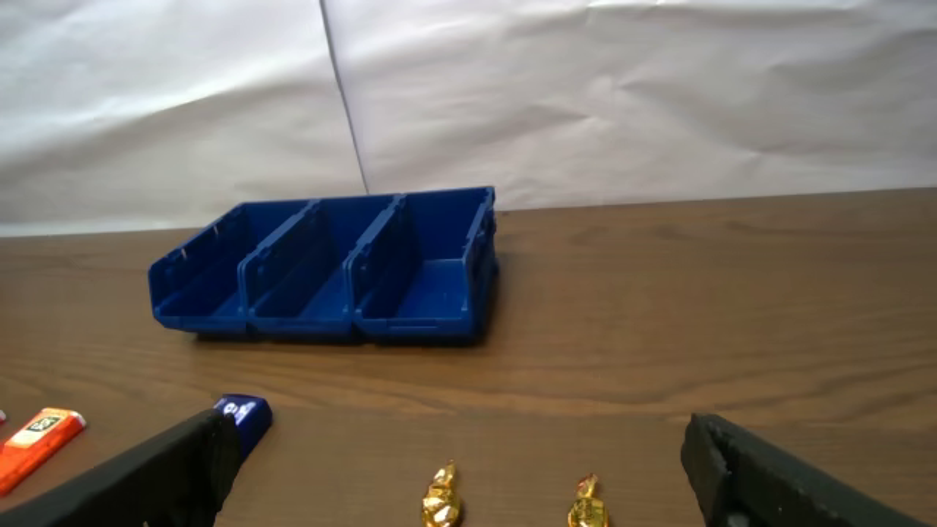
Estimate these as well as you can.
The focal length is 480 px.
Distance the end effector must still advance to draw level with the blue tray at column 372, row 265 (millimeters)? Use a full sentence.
Ignoring sideways offset, the blue tray at column 372, row 265 is ahead of the fingertips along the gripper's axis by 291 millimeters.
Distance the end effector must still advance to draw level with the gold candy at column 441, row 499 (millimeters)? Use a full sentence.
Ignoring sideways offset, the gold candy at column 441, row 499 is ahead of the fingertips along the gripper's axis by 101 millimeters.
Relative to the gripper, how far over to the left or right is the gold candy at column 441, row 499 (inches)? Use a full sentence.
The horizontal offset in the image from the tool tip to the gold candy at column 441, row 499 is 0.6 inches left.
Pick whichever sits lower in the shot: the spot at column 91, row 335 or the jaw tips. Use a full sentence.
The jaw tips are lower in the shot.
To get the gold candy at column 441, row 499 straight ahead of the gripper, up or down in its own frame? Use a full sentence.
In the gripper's own frame, pointing straight at the gold candy at column 441, row 499 requires the gripper to move down.
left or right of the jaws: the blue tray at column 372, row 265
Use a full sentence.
The lateral correction needed for the blue tray at column 372, row 265 is to the left.
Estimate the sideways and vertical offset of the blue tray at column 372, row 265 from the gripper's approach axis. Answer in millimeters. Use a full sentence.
The alignment correction needed for the blue tray at column 372, row 265 in the tool frame is 86 millimeters left and 121 millimeters down.
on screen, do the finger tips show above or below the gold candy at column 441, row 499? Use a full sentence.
The finger tips appear above the gold candy at column 441, row 499 in the picture.
